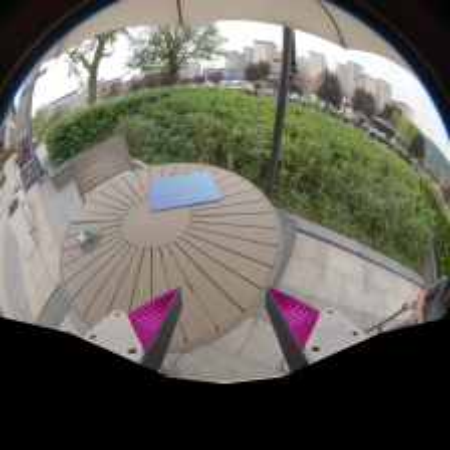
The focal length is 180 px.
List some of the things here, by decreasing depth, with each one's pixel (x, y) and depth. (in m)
1. green hedge: [330, 173]; 1.452 m
2. brown wooden chair: [109, 157]; 0.993 m
3. blue rectangular board: [197, 187]; 0.671 m
4. small green object: [89, 236]; 0.442 m

